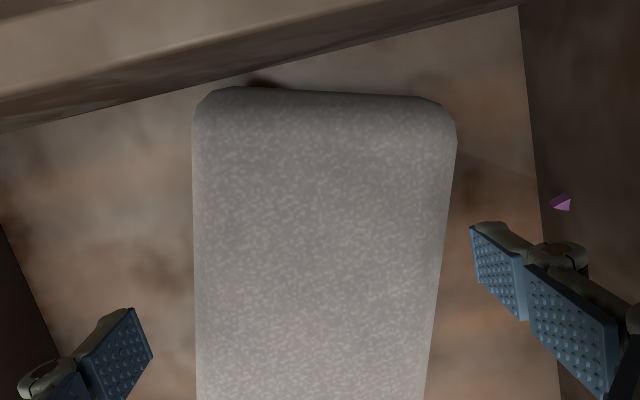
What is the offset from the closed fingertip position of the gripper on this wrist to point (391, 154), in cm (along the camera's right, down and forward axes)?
(3.3, -5.5, -1.2)

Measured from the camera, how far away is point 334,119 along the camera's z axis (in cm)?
15.3

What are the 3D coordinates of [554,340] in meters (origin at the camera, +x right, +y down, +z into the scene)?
(0.065, 0.039, 0.114)

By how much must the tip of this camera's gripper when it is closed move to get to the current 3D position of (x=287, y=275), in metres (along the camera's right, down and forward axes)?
(-0.008, -0.007, -0.002)

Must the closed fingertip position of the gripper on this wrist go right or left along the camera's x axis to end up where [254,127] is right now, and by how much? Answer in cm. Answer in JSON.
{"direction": "left", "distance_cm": 1.9}

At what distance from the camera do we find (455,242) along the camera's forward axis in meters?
0.202

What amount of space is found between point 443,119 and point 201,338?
0.136 meters

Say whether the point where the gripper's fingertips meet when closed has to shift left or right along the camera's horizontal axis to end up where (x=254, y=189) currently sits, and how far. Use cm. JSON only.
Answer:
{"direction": "left", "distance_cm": 2.0}

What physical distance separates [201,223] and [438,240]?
0.318ft

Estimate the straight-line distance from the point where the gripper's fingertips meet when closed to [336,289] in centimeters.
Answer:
1.2

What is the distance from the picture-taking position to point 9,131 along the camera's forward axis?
0.177m

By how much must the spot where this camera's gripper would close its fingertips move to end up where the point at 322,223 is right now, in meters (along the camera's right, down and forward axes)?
(0.007, -0.029, -0.007)

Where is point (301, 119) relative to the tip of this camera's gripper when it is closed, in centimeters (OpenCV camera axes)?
(-0.1, -6.8, -1.5)

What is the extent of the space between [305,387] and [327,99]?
123mm

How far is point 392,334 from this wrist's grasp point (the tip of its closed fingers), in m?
0.042

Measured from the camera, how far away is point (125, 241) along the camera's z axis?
0.645 feet

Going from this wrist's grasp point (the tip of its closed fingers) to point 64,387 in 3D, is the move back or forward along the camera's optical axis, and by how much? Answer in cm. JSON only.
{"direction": "back", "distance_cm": 4.7}

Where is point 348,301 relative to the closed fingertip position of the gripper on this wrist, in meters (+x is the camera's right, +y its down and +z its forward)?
(0.017, 0.004, 0.002)

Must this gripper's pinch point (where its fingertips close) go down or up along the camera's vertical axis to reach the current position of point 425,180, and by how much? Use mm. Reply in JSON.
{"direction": "up", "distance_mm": 46}

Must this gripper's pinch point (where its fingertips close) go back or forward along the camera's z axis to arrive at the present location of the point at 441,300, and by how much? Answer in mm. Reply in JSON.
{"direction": "forward", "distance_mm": 41}
